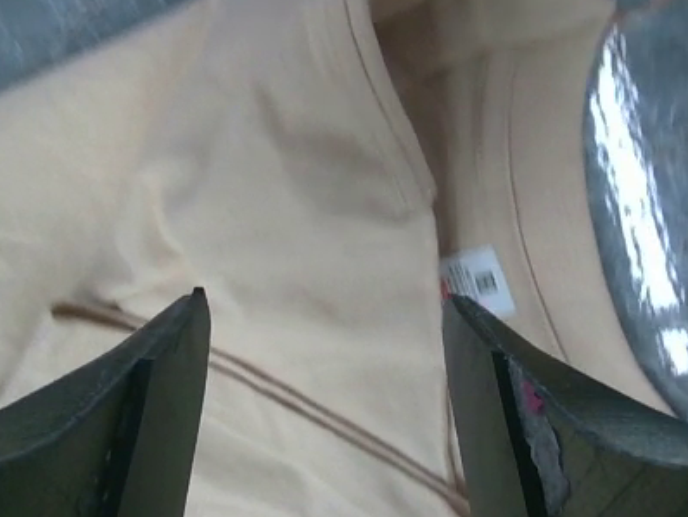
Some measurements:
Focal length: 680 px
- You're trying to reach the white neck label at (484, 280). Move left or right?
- Right.
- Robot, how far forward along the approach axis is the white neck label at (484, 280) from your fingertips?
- 5 cm.
